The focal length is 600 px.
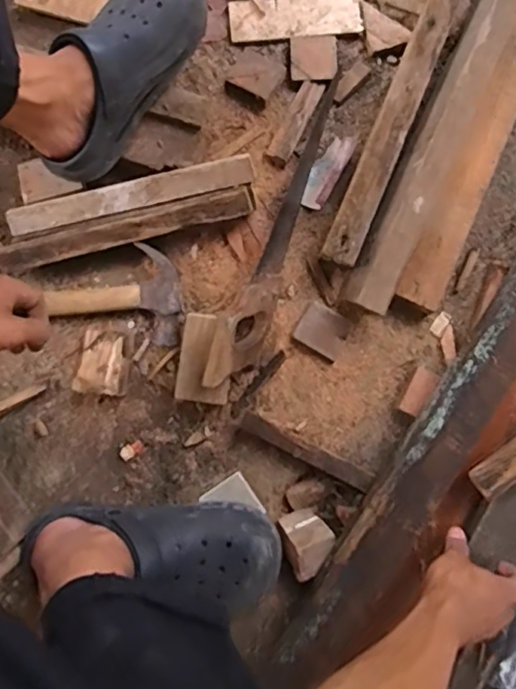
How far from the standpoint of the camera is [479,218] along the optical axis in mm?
734

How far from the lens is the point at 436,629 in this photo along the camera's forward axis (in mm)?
517

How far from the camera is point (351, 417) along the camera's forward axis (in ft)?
2.442

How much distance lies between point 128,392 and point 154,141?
0.311 m

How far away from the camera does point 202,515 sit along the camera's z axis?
69.5 centimetres

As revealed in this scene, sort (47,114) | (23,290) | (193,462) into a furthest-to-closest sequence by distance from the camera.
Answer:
(193,462) → (47,114) → (23,290)

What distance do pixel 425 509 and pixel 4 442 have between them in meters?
0.489

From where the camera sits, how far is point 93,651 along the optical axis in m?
0.532

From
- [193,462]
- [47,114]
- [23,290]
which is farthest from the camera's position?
[193,462]

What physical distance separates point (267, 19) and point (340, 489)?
0.607 metres

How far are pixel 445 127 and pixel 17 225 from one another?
0.530 m

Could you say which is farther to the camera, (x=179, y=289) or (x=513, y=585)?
(x=179, y=289)

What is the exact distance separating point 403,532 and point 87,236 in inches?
18.94

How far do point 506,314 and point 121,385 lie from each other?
446 millimetres

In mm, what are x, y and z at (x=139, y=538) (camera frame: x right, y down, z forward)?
(-121, 191, 670)

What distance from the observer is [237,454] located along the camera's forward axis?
2.471 ft

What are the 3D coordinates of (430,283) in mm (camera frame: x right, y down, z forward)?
(201, -75, 696)

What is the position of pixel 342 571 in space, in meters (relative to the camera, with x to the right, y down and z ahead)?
(0.088, 0.227, 0.682)

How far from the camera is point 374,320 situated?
739 mm

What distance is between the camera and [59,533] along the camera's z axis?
0.673m

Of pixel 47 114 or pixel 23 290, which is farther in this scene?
pixel 47 114

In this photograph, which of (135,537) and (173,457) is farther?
(173,457)

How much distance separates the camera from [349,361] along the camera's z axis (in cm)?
73.9
